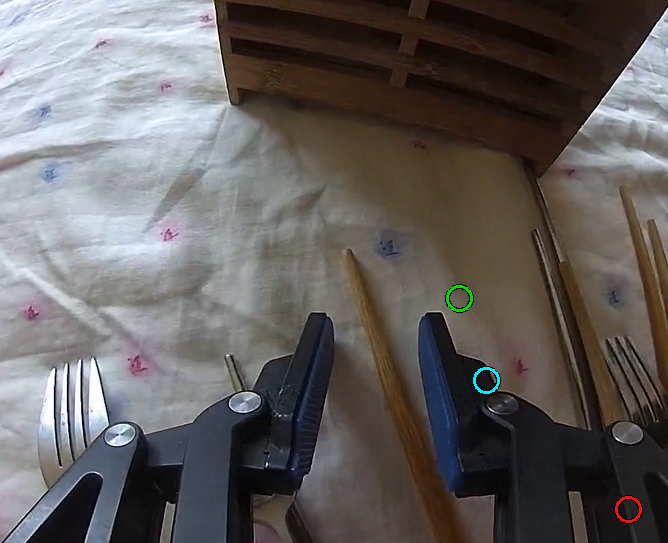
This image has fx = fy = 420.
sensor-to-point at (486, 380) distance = 9 cm.
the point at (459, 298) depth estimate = 14 cm.
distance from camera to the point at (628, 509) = 5 cm.
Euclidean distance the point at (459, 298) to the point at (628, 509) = 10 cm.
